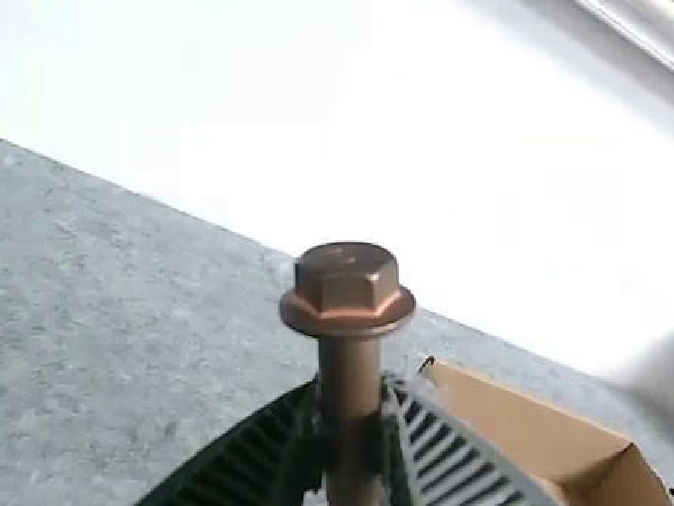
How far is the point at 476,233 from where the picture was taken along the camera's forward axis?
1.586 ft

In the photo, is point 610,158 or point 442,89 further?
point 610,158

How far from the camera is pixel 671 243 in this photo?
509mm

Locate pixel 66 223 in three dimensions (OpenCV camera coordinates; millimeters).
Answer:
(-138, -14, 363)

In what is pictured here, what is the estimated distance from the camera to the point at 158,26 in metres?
0.378

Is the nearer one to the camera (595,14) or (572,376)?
(595,14)

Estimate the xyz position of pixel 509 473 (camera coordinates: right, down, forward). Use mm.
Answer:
(25, 32, 97)

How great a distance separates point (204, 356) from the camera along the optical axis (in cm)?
33.3

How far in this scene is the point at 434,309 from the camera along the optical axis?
51.4 centimetres

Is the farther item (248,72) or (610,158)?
(610,158)

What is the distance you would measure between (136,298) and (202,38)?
14.7 cm

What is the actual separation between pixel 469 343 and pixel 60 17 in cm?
33.0

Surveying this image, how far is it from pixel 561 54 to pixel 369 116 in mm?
124

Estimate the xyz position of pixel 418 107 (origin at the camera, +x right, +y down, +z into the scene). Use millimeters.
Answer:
(50, -90, 431)

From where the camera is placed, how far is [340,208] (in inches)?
18.03

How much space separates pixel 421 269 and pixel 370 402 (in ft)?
1.261

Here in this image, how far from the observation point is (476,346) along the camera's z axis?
1.654 feet

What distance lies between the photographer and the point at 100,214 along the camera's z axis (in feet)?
1.268

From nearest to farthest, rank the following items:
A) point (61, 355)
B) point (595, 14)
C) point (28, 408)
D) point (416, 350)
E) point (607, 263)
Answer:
point (28, 408), point (61, 355), point (595, 14), point (416, 350), point (607, 263)

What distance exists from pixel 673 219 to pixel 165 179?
35.7 cm

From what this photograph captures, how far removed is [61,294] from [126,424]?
7.7 cm

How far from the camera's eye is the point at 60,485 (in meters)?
0.235

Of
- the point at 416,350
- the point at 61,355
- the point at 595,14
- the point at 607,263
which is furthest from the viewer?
the point at 607,263
